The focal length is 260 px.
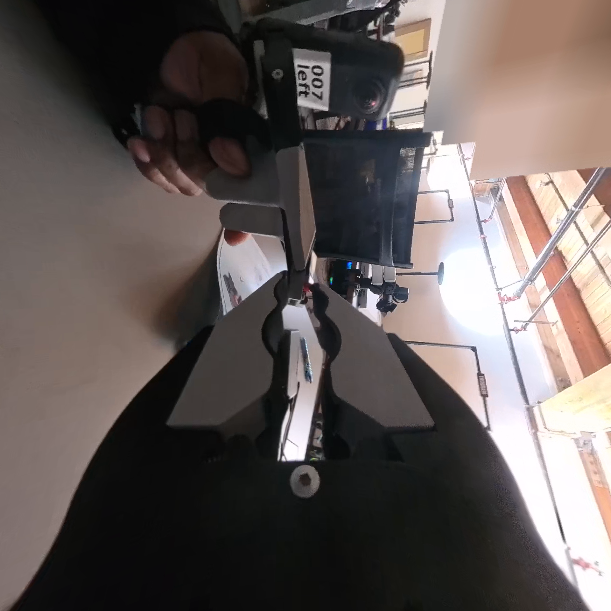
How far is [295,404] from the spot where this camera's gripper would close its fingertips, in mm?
473

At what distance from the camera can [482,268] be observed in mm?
4569

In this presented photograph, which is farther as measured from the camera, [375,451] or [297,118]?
[297,118]

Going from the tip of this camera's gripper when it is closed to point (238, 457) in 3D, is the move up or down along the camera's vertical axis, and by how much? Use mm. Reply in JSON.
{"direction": "down", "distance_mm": 48}

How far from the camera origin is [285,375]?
1.510 feet

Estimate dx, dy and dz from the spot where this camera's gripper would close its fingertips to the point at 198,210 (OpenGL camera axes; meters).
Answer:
(-0.108, 0.082, -0.110)

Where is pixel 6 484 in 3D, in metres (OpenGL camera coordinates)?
(-0.159, -0.095, -0.136)

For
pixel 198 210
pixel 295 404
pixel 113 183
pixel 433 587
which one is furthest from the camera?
pixel 295 404

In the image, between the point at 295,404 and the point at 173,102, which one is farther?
the point at 295,404

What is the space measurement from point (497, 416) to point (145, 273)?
14.361 feet

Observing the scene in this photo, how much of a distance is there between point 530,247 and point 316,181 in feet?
15.482

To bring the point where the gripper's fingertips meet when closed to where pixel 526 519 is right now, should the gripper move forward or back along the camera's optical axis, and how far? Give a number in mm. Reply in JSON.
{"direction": "back", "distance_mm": 104}

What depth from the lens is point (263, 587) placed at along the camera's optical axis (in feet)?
0.126

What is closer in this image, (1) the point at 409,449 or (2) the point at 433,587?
(2) the point at 433,587

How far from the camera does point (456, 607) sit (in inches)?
1.47

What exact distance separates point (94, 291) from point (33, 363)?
0.172 ft

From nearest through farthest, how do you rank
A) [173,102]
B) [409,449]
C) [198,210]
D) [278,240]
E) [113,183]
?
[409,449] < [173,102] < [113,183] < [198,210] < [278,240]

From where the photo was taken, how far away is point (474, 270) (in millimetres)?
4600

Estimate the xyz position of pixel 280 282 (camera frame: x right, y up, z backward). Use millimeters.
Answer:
(-12, 11, -126)

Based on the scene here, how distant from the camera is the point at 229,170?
140mm

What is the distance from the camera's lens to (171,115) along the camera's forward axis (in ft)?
0.519

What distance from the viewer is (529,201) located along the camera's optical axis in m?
4.513

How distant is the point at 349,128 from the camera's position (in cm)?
122.3

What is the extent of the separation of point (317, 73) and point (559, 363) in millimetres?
4786

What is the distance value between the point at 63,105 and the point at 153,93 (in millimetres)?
51

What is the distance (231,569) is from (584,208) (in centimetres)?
453.1

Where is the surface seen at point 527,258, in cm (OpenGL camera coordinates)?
(356.6, 76.0, -412.4)
